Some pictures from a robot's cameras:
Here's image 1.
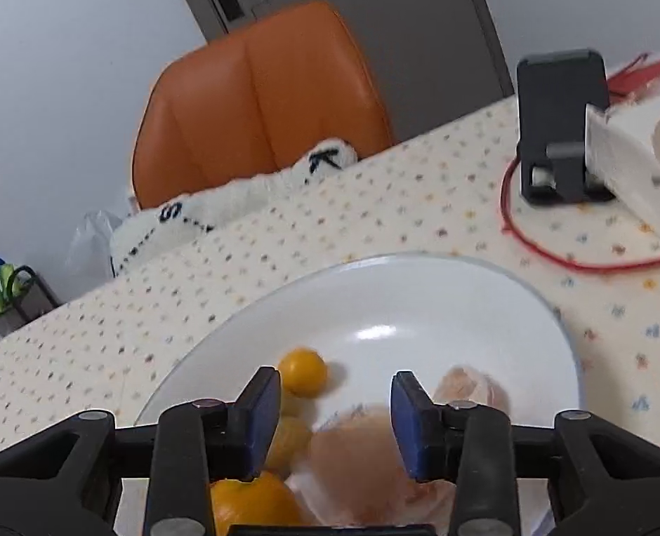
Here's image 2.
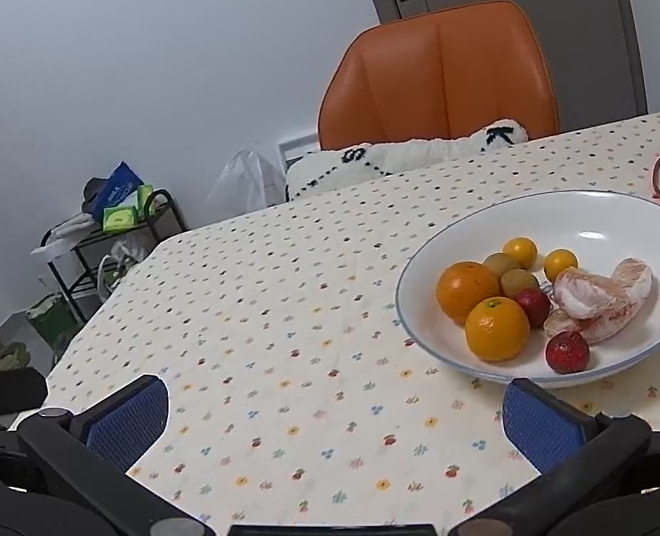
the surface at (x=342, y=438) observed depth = 0.3 m.
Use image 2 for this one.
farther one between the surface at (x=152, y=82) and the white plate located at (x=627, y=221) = The surface at (x=152, y=82).
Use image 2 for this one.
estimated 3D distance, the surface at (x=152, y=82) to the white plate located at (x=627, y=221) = 1.9 m.
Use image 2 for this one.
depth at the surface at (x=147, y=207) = 1.9 m.
